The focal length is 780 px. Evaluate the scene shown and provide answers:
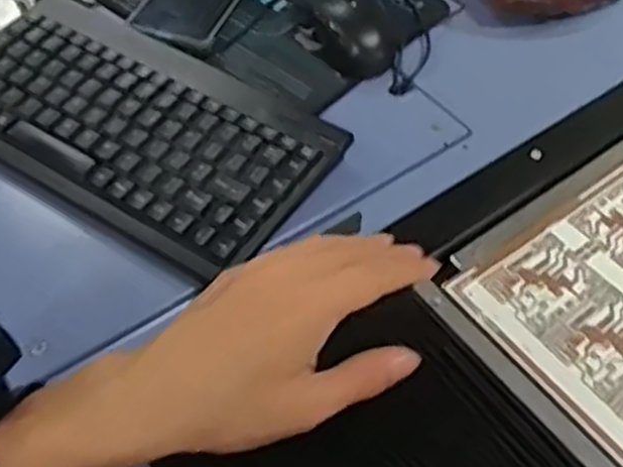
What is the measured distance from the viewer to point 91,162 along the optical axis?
53.0 cm

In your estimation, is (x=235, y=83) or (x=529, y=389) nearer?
(x=529, y=389)

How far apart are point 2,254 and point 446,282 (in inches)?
10.70

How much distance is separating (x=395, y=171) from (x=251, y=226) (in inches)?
4.77

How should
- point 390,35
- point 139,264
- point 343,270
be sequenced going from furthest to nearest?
point 390,35 > point 139,264 > point 343,270

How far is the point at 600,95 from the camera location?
0.606 meters

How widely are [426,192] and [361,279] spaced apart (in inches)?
7.01

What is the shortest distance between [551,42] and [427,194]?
0.716ft

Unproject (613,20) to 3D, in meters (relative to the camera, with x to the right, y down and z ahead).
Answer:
(0.275, -0.193, 0.679)

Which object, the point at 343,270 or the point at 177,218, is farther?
the point at 177,218

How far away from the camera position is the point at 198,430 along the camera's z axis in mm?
362

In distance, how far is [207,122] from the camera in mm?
549

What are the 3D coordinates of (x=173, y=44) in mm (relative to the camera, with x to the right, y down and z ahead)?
(-112, -153, 632)

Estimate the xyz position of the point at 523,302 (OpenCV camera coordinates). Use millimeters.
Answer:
(131, 42, 483)

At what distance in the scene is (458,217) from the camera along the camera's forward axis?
53.2cm

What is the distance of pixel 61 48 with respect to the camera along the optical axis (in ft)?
1.970

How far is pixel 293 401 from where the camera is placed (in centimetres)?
36.9

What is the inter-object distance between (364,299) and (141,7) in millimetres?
405

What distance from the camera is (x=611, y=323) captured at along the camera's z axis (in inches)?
18.70

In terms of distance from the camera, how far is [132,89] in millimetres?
568

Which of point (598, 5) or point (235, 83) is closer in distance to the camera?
point (235, 83)

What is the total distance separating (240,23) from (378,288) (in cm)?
34.9

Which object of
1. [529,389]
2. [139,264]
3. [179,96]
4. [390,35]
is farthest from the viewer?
[390,35]
